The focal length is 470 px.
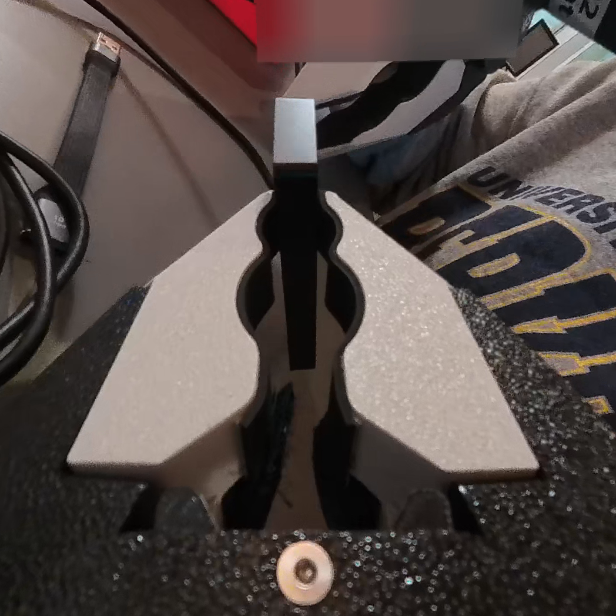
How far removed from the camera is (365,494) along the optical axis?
18.9 centimetres

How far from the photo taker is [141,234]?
0.182m

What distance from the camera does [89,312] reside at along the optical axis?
5.92 inches

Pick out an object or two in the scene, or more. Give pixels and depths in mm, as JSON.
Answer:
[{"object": "hub", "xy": [294, 144], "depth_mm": 109}, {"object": "gold plug", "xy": [105, 46], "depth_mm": 211}]

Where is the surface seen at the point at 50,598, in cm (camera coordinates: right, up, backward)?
(-2.6, -2.8, -5.2)

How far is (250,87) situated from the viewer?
329mm

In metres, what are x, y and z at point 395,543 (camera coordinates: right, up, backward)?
(0.009, -0.025, -0.057)

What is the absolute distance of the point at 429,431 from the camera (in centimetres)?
7.2

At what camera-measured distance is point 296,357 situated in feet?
0.552

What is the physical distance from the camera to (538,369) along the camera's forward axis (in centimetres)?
8.1

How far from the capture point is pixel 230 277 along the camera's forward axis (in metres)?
0.097
